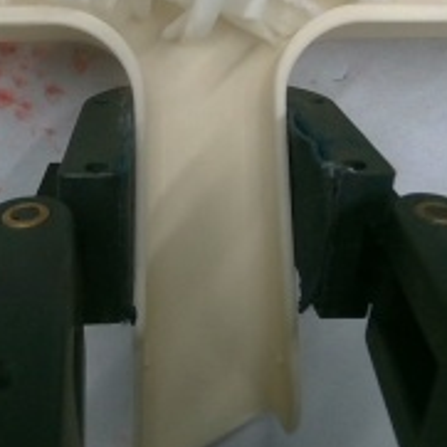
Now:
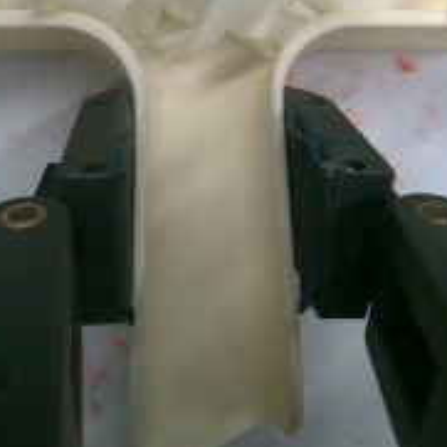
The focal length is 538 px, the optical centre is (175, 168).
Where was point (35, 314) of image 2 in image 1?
on the gripper
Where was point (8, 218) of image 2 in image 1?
on the gripper
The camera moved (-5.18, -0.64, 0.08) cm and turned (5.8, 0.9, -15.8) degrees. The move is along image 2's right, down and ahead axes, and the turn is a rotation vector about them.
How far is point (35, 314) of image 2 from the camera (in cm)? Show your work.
In image 1: it moves with the camera, so can't triangulate
Depth: about 4.8 cm
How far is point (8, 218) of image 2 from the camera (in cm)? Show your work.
In image 1: it moves with the camera, so can't triangulate
Depth: about 6.2 cm
